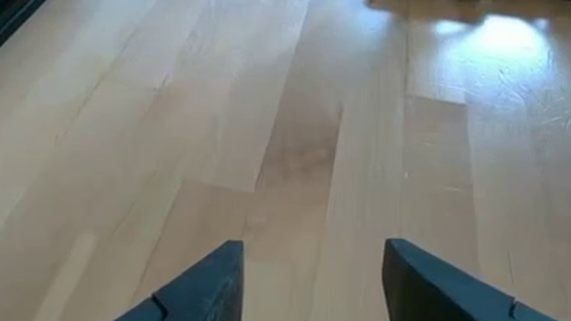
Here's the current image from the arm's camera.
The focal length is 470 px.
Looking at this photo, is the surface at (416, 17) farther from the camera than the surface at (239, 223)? yes
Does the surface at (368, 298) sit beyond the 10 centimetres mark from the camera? yes
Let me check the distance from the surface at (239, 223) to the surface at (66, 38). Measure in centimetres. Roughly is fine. Best guess: 25 centimetres.
